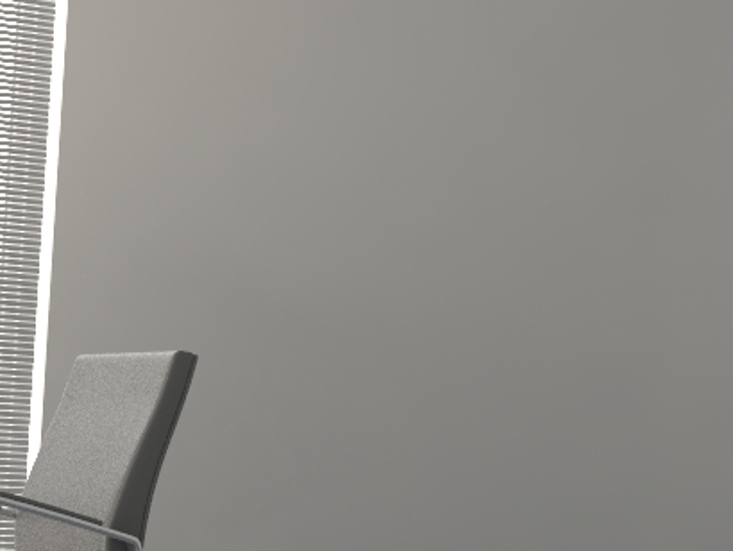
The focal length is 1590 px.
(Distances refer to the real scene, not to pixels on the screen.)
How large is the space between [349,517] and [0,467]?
1.05m

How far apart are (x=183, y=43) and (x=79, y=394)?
174 cm

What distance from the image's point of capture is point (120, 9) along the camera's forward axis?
4692 millimetres

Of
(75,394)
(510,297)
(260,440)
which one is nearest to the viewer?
(75,394)

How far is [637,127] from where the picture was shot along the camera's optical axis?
5.23 m

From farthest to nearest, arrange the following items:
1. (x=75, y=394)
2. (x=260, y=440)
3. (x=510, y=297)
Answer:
(x=510, y=297) → (x=260, y=440) → (x=75, y=394)

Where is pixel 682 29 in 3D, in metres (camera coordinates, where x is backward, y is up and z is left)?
(-5.31, 0.81, -1.04)

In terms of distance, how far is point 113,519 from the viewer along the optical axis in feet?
9.47

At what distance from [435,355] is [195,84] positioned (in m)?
1.10

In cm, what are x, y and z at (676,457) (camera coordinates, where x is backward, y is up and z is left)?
(-518, -60, -102)

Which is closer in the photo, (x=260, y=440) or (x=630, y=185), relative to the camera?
(x=260, y=440)

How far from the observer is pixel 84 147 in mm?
4625

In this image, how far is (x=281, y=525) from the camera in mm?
4723

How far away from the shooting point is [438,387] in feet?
16.2

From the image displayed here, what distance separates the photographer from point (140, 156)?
467 centimetres

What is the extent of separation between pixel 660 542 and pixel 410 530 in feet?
2.88

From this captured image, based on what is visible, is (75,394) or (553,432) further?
(553,432)

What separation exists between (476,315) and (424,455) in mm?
470

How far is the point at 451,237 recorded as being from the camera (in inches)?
196

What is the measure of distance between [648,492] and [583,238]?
854 mm

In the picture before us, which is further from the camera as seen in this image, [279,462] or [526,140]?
[526,140]

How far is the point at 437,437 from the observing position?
4910 mm

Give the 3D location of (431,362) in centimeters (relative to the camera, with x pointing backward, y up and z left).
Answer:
(-493, -27, -20)
